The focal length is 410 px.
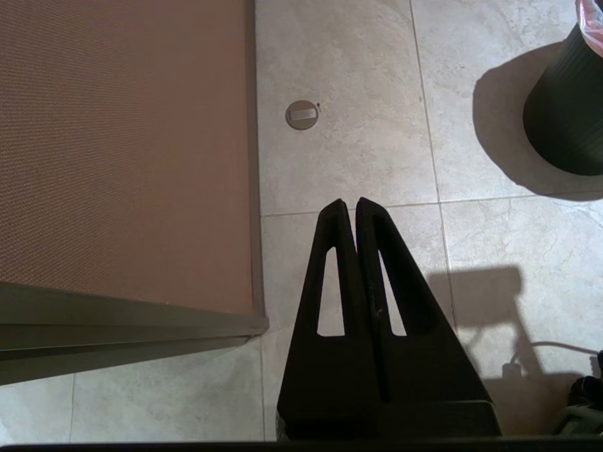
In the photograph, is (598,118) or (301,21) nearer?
(598,118)

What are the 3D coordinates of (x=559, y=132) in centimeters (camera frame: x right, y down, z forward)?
(39.3, -14.2, 61.2)

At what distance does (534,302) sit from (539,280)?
0.120ft

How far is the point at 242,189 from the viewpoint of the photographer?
599 mm

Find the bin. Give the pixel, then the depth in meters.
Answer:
(585, 118), 0.544 meters

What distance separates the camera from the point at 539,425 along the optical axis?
22.83 inches

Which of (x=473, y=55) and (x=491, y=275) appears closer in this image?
(x=491, y=275)

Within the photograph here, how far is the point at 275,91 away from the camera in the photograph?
755 mm

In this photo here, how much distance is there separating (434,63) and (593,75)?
305mm

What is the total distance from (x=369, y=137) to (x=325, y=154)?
0.084 m

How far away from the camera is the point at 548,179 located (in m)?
0.670

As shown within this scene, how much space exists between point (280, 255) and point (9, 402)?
487 mm

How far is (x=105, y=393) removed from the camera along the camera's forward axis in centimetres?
64.8

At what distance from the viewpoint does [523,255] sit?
642mm

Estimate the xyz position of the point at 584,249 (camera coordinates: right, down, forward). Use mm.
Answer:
(450, 38, 636)

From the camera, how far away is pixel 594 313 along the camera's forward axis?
0.611 metres

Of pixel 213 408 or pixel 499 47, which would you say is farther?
pixel 499 47

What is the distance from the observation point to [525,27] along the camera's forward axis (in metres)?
0.747
